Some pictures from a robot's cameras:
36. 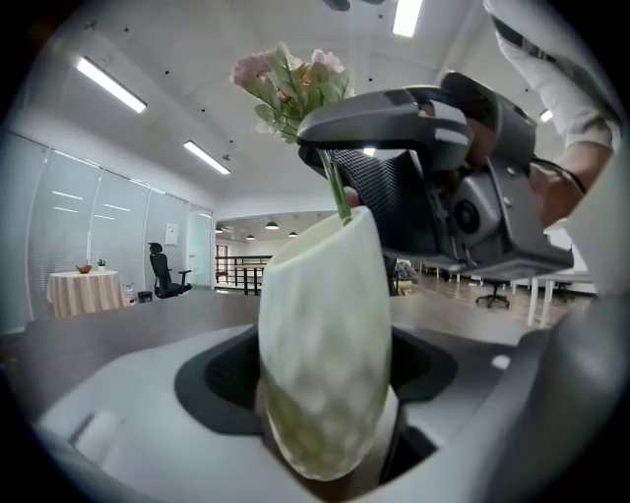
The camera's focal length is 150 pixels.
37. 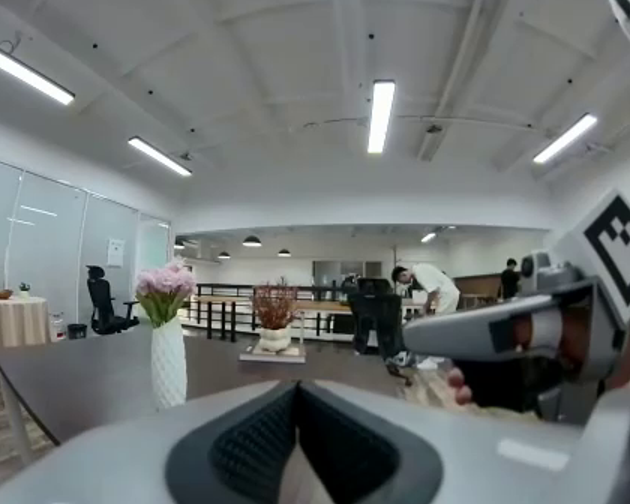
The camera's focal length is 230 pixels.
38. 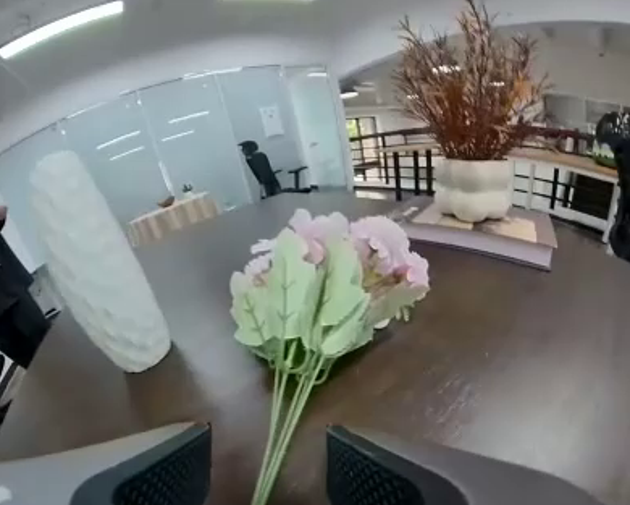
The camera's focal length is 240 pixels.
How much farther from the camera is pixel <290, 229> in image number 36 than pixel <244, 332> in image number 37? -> 3.2 feet
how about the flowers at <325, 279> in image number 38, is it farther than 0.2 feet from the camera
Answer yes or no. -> yes
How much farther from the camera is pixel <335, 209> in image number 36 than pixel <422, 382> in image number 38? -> 11.6 feet
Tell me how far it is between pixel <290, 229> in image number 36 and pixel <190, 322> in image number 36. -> approximately 15.9 feet
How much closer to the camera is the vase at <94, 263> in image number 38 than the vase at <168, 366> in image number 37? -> 0.7 feet
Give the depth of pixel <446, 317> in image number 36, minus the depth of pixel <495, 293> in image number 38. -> 0.3 feet
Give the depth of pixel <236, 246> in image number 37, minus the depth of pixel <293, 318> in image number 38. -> 17.7 feet
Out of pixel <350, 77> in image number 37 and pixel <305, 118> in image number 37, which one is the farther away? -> pixel <305, 118> in image number 37
